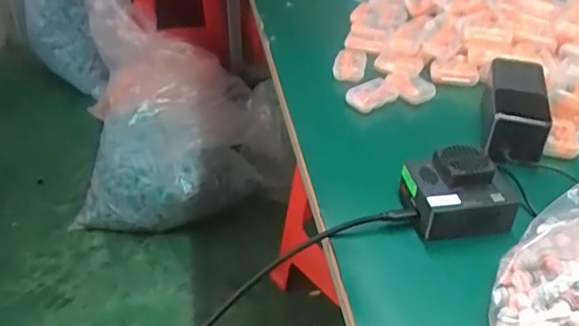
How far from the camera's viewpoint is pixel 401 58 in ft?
2.065

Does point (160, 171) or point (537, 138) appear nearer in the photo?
point (537, 138)

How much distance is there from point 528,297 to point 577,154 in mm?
233

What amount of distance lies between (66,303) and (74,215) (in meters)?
0.283

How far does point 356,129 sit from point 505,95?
0.151 metres

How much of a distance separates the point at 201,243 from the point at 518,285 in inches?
42.54

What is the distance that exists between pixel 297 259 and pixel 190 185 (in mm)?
291

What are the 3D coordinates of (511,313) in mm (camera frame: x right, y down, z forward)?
(137, 93, 341)

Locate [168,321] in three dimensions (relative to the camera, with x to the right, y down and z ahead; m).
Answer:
(-0.261, 0.342, 1.187)

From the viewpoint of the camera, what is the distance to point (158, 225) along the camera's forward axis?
1.348m

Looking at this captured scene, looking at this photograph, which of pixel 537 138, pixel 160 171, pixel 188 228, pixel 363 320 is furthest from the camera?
pixel 188 228

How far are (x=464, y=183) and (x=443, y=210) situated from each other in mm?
33

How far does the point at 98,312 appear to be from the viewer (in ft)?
4.082

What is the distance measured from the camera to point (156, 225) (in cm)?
135.0

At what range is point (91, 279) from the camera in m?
1.291

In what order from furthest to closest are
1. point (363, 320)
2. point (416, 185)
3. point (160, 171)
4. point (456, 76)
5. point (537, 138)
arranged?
point (160, 171) > point (456, 76) > point (537, 138) > point (416, 185) > point (363, 320)

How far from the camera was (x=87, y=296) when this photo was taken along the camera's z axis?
126.4cm

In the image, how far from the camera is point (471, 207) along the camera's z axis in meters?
0.427

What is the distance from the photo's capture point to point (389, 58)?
62.8 cm

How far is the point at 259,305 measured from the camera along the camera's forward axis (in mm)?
1188

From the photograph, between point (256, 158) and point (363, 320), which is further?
point (256, 158)

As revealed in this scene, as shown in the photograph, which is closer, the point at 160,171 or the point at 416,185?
the point at 416,185

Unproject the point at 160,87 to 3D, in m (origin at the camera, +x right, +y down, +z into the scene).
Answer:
(-0.315, -0.185, 1.355)
